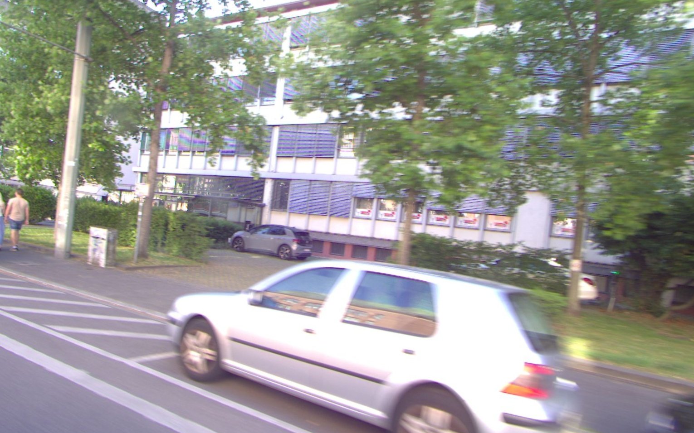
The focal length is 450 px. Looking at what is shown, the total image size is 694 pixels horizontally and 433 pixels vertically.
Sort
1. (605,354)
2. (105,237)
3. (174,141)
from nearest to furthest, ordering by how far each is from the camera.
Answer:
(605,354), (105,237), (174,141)

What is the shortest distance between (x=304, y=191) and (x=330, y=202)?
1992 millimetres

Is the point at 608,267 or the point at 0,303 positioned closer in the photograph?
the point at 0,303

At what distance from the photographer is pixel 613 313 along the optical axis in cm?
1512

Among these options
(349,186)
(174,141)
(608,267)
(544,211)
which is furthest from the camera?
(174,141)

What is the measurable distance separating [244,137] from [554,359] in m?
10.9

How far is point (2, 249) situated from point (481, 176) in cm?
1387

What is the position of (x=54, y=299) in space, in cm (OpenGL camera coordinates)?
(-523, -142, -757)

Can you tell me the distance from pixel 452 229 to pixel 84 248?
1665cm

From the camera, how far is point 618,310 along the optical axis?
53.4ft

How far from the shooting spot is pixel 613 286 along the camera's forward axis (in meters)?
16.9

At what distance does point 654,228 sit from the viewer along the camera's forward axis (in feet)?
50.1

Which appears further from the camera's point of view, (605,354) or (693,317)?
(693,317)

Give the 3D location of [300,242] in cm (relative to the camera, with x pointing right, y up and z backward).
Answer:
(-225, -118, -2097)

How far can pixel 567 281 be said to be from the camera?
1557 centimetres

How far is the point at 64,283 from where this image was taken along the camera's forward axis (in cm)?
910

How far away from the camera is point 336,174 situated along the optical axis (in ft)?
86.4

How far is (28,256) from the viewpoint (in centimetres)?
1228

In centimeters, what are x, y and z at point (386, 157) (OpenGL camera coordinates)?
(74, 109, -888)

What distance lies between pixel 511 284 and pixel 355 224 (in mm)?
11693

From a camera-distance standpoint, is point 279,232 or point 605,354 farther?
point 279,232

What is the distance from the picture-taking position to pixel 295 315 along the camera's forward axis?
3.79 m

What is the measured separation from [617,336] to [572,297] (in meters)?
2.53
